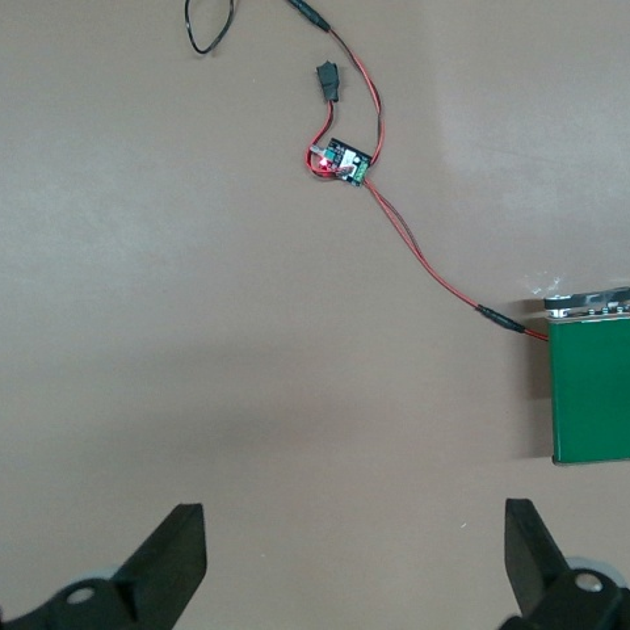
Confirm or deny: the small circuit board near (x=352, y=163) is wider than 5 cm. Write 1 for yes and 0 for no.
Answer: 0
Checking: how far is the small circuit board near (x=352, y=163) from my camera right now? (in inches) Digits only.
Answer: 21.5
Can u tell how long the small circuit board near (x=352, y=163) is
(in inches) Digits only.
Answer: 1.9
